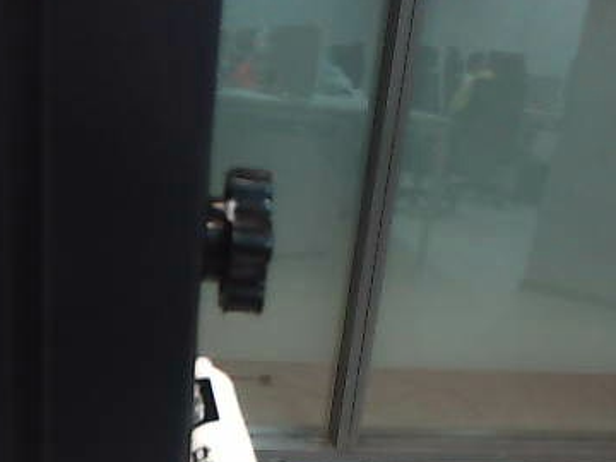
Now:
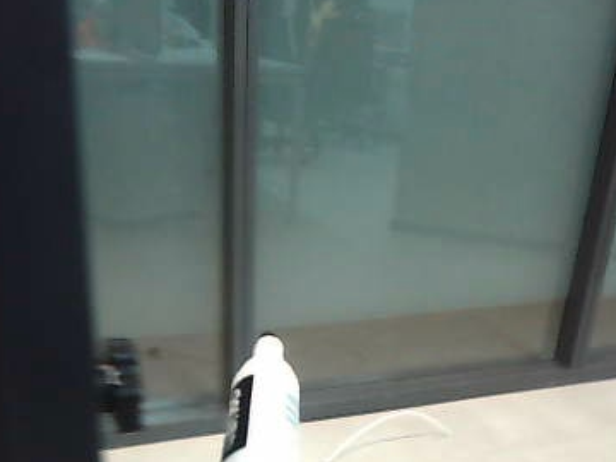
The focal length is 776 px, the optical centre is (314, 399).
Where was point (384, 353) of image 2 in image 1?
[502, 409]
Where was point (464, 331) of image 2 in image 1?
[593, 397]
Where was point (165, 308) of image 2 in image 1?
[282, 334]
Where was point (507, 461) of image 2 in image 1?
out of view
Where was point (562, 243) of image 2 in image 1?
out of view
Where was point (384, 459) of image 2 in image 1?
out of view
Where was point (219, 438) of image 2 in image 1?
out of view
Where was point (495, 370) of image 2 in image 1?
out of view
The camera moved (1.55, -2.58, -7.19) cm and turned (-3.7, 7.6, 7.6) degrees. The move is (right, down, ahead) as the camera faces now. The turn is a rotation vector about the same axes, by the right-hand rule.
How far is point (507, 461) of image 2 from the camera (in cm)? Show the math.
Same point in image 1: out of view, so can't triangulate
Depth by eye ≈ 194.1 cm
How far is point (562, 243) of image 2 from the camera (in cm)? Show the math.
Same point in image 1: out of view, so can't triangulate
Depth by eye ≈ 207.0 cm
